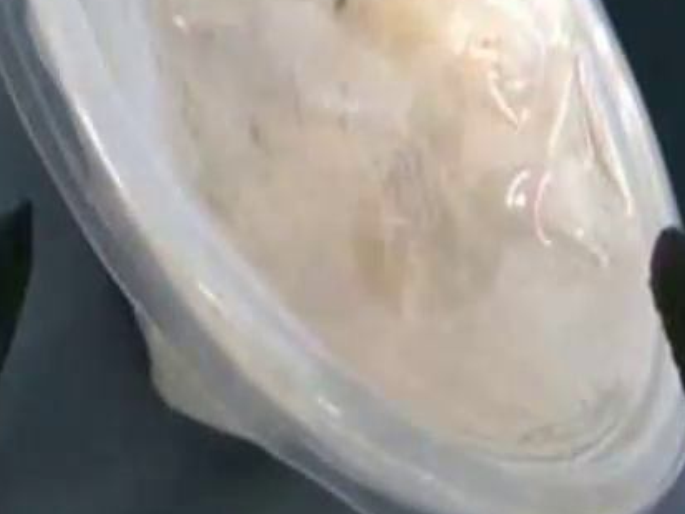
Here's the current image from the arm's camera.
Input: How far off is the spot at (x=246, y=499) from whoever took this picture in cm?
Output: 17.7 cm
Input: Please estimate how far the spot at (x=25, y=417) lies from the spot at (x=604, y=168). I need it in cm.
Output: 15.3 cm
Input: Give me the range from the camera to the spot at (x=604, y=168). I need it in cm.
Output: 21.9 cm
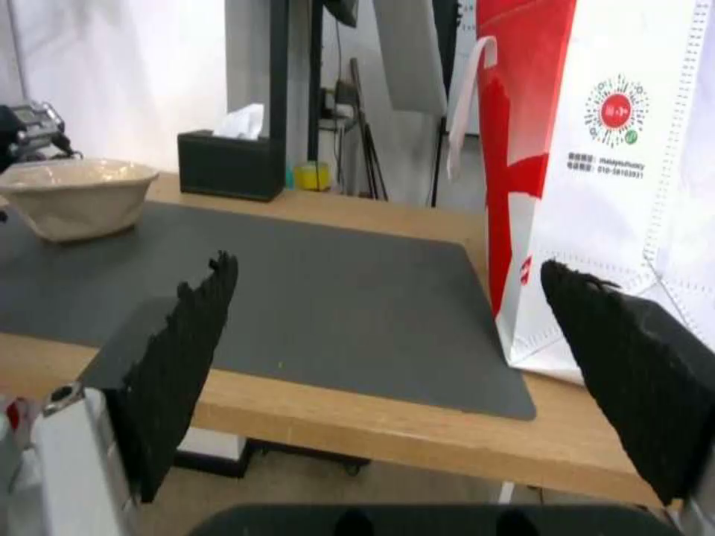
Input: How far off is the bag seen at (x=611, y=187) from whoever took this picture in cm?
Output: 31.1 cm
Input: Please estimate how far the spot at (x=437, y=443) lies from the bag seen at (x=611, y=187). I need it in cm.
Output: 22.4 cm
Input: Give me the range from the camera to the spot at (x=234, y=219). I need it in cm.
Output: 66.2 cm
